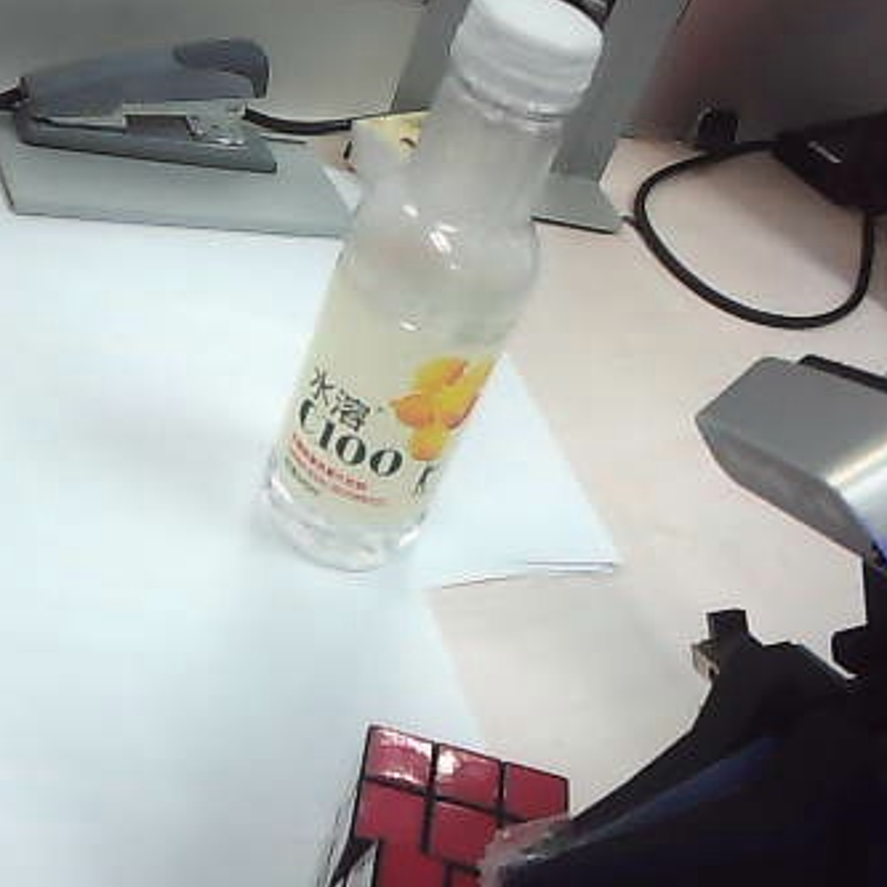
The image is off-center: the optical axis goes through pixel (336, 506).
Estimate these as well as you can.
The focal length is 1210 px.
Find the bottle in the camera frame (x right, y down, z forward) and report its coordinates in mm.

30, -73, 373

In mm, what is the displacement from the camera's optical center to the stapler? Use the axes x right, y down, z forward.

-87, -201, 607

